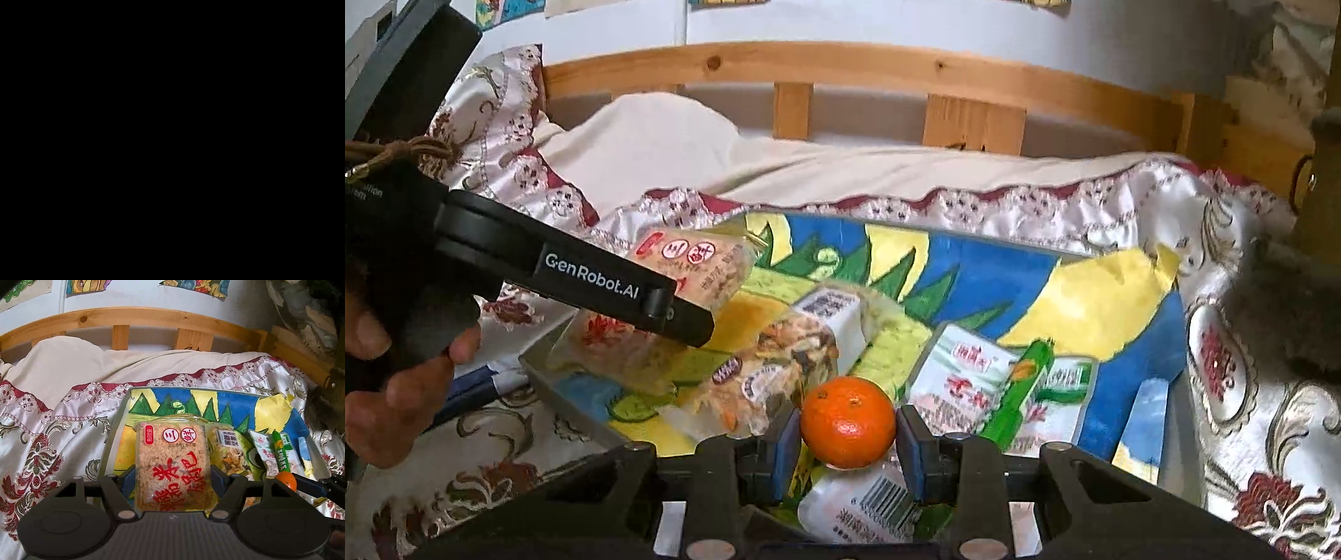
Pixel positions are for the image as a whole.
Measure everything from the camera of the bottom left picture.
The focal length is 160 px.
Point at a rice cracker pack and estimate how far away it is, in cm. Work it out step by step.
Position in the image: (172, 463)
Endpoints: (135, 464), (210, 461)
Size in pixels = sqrt((210 - 135)^2 + (464 - 461)^2) = 75 px
Actual size ≈ 7.0 cm
Depth = focal length * actual size / size in pixels = 160 * 7.0 / 75 = 14.9 cm
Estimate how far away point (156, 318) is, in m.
0.363
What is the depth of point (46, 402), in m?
0.260
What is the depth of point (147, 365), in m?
0.346
